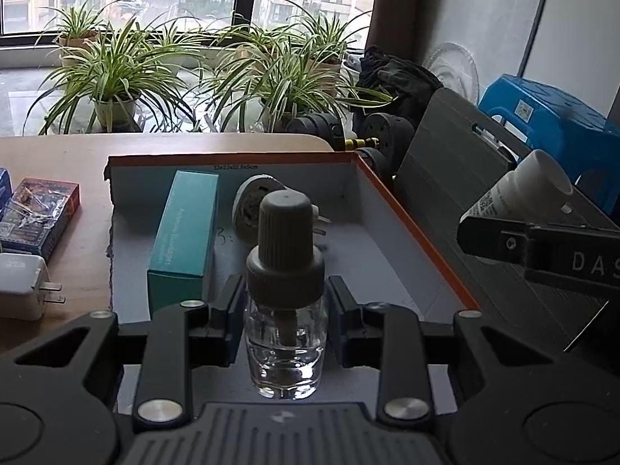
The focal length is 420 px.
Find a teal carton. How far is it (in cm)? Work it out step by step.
Location: (185, 239)
Opposite edges: (154, 243), (213, 247)
Size in the image = sqrt((213 - 154)^2 + (247 - 243)^2) = 59 px
Physical size: about 3.3 cm
Distance = focal length * physical size / size in the image = 420 * 3.3 / 59 = 23.5 cm
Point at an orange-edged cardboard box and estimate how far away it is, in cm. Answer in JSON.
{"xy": [415, 239], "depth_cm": 30.8}
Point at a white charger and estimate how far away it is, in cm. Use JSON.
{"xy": [20, 292], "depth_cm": 21.9}
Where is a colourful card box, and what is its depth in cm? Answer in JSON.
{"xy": [38, 217], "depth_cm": 28.9}
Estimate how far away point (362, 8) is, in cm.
184.2
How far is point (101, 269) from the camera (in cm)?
28.5
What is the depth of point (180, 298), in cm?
21.1
